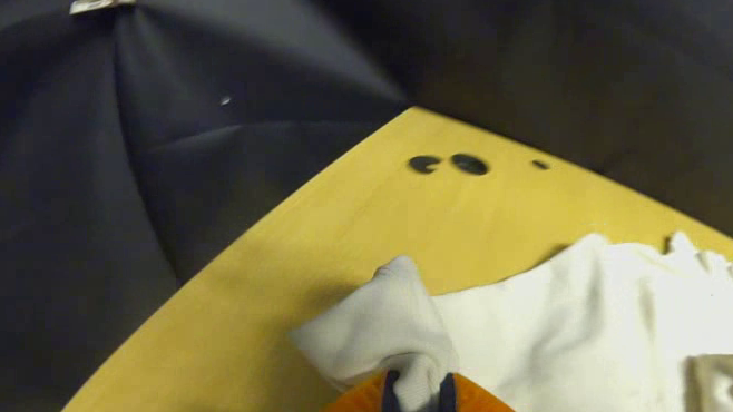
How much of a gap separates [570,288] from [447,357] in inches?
6.97

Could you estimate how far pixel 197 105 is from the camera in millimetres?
485

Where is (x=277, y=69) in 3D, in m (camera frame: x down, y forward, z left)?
(-0.229, 0.488, 0.138)

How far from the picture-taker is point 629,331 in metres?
0.209

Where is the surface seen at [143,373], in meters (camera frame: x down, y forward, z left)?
(0.125, 0.187, 0.162)

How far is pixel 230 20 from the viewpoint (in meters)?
0.425

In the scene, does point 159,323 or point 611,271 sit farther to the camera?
point 611,271

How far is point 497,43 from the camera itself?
39.5 cm

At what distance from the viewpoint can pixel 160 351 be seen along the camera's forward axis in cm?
20.5

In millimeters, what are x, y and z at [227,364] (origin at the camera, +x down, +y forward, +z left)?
(117, 206, 98)

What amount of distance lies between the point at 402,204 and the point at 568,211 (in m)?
0.218

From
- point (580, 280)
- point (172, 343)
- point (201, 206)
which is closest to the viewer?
point (172, 343)

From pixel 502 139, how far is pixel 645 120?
0.226 metres

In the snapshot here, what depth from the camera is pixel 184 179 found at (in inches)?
20.96

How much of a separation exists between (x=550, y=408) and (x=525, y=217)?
0.886 feet

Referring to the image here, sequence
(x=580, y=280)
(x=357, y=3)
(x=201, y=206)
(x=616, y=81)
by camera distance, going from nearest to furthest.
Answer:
(x=580, y=280), (x=616, y=81), (x=357, y=3), (x=201, y=206)

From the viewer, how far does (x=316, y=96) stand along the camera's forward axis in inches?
20.71

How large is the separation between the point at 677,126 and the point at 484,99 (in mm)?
287

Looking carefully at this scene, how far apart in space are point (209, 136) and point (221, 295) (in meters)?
0.353

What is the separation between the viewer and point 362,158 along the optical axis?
1.496ft

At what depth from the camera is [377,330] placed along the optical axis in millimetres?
151

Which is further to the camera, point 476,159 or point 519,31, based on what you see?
point 476,159

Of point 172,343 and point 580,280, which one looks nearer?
point 172,343
